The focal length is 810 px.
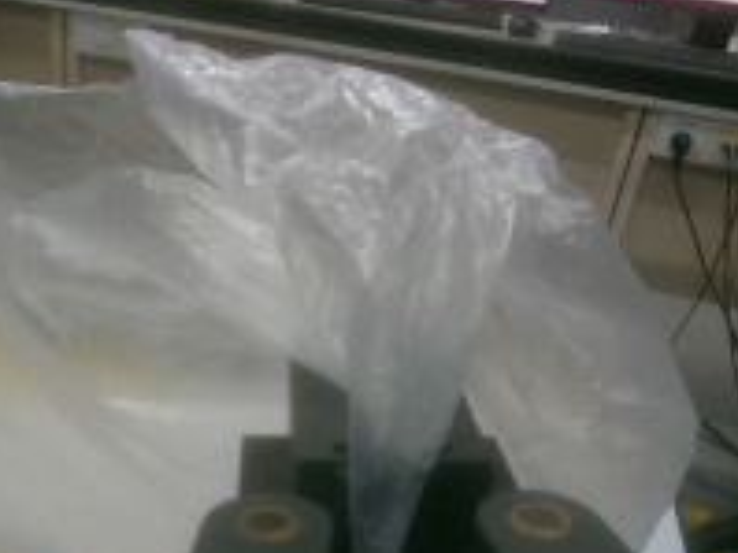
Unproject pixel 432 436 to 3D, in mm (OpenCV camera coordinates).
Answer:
(6, 17, 83)

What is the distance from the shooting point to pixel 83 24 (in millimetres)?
1690

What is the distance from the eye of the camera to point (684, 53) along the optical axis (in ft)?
5.561

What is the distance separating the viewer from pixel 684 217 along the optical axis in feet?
5.363

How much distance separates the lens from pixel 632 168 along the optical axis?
1.642m

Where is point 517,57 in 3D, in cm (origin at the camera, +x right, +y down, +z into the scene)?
(20.3, -30.4, 118.3)

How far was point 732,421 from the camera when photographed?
1684 millimetres

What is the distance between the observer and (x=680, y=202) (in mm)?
1627

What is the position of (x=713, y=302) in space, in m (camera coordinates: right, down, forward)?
(0.666, 0.055, 1.642)

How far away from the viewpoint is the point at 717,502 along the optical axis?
5.094ft

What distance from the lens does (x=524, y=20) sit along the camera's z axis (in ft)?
5.885

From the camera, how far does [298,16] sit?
1226 millimetres
